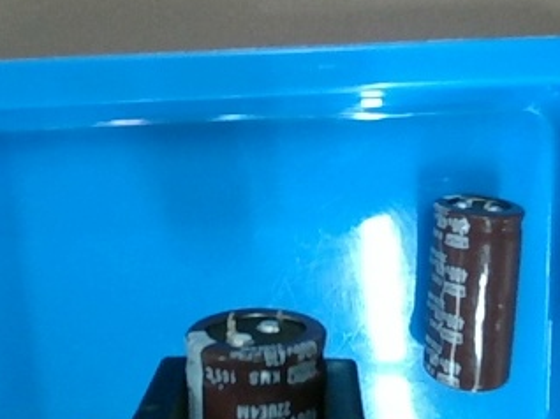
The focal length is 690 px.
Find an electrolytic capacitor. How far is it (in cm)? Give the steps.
Position in the image: (476, 243)
Edge pixels: (431, 289), (515, 296)
Size in the image = √((515 - 431)² + (296 - 289)²) = 84 px
Physical size ≈ 2.7 cm
Depth = focal length × physical size / size in the image = 690 × 2.7 / 84 = 22.2 cm
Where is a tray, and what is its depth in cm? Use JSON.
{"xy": [37, 219], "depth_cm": 24.0}
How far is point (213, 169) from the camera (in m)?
0.24
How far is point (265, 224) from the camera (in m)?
0.24
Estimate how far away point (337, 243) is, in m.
0.24
